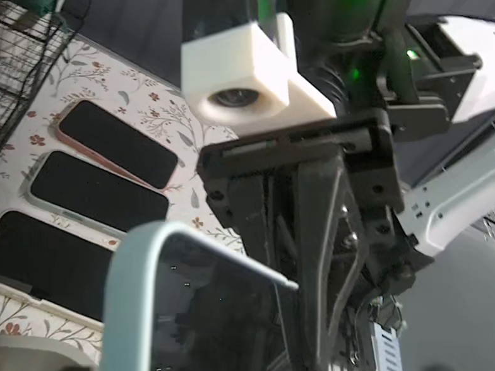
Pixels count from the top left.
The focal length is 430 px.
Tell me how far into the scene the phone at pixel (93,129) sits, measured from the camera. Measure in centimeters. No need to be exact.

Approx. 53 centimetres

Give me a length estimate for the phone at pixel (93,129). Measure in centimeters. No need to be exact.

Approx. 15 centimetres

